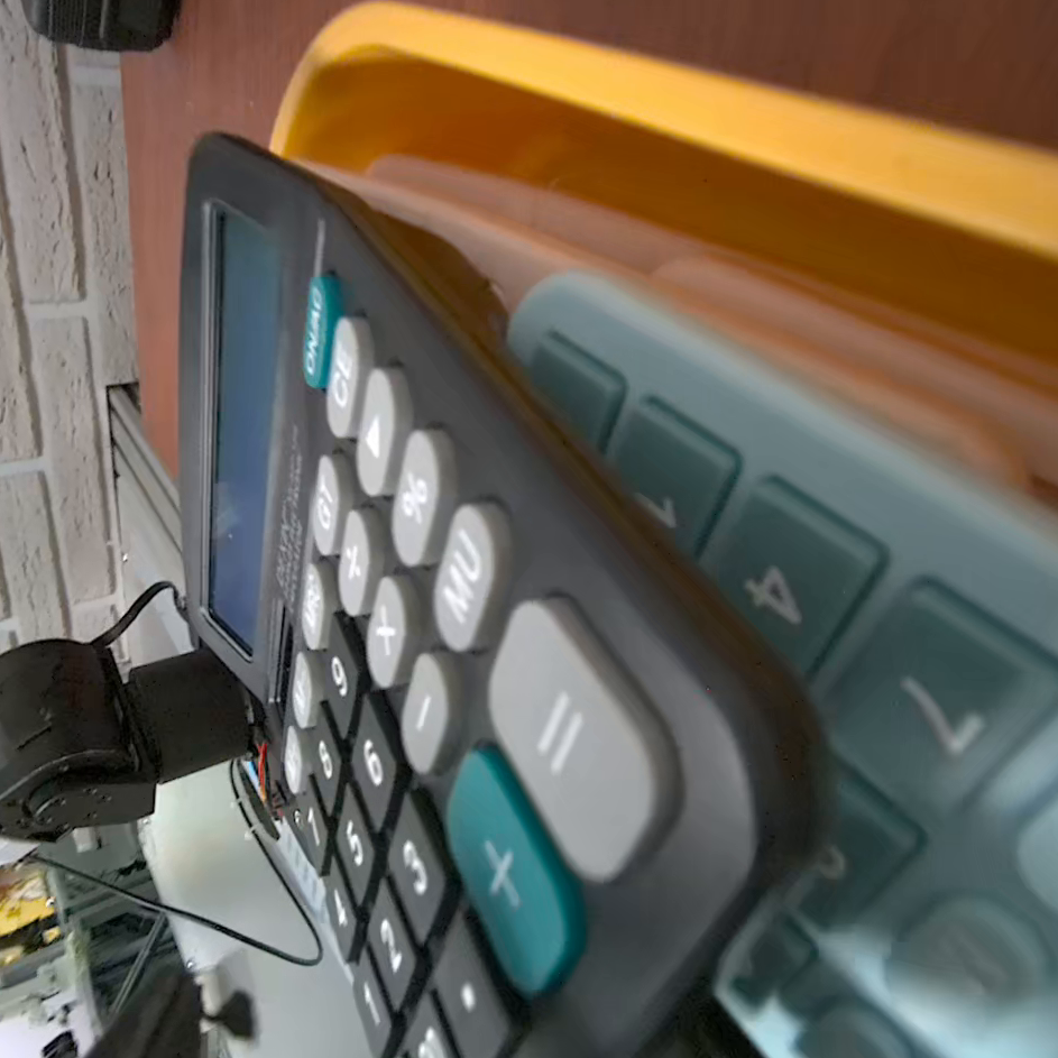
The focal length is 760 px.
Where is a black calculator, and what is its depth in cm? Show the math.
Position in the image: (500, 626)
Endpoints: (308, 174), (650, 1047)
Size in the image = √((650 − 308)² + (1047 − 174)²) = 938 px
Real size ≈ 10.7 cm
Distance = focal length × real size / size in the image = 760 × 10.7 / 938 = 8.7 cm
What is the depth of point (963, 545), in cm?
6.6
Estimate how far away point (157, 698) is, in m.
0.41
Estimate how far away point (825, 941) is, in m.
0.08
